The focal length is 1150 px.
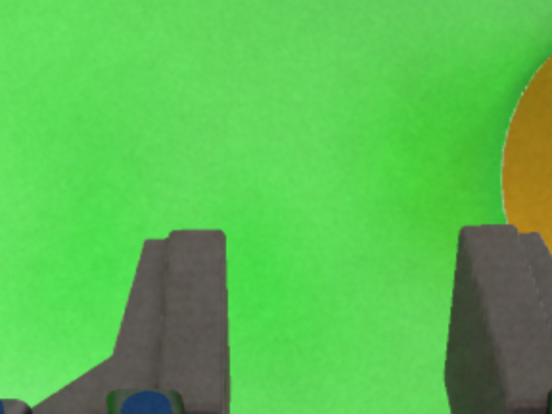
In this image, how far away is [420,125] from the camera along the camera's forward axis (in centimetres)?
22.5

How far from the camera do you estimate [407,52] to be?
22.4 cm

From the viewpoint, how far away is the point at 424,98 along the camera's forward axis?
22.5 cm

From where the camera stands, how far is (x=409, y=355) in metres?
0.227

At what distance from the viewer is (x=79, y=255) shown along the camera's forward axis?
0.215 m

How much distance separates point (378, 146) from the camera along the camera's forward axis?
223 millimetres
